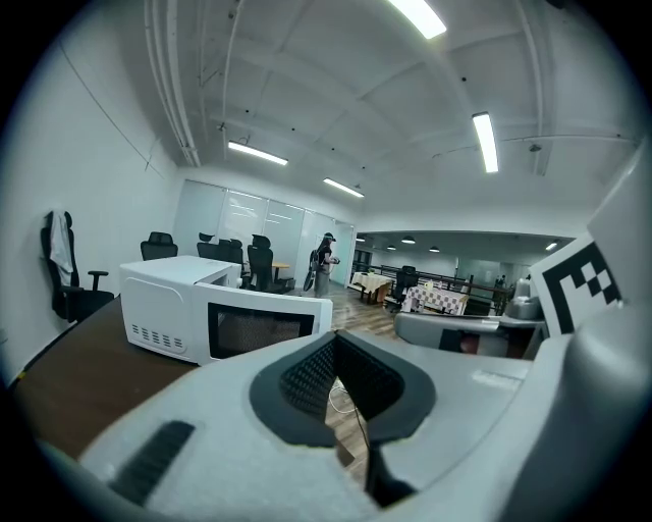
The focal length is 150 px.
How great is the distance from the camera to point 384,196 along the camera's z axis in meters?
4.662

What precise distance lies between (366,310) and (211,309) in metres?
3.455

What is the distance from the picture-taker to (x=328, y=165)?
401.0cm

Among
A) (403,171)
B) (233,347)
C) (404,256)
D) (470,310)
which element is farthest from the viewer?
(404,256)

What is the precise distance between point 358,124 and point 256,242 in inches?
117.80

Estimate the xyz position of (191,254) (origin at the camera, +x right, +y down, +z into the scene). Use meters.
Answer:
(-3.317, -0.112, 2.934)

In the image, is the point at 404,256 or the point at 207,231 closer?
the point at 207,231

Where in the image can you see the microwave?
[169, 300]

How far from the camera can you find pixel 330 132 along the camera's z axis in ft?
9.267

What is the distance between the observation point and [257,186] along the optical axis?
366.3 cm

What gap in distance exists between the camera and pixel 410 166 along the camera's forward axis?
341.3 centimetres

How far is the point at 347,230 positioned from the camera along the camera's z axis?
17.827ft

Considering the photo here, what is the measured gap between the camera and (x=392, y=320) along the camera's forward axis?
295.6 centimetres

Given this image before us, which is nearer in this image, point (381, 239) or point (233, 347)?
point (233, 347)

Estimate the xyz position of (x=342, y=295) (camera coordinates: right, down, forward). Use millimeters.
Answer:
(362, 1054, 4414)

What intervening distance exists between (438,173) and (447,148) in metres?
0.801

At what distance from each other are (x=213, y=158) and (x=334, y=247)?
438.1 centimetres

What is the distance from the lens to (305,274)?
460.3 cm
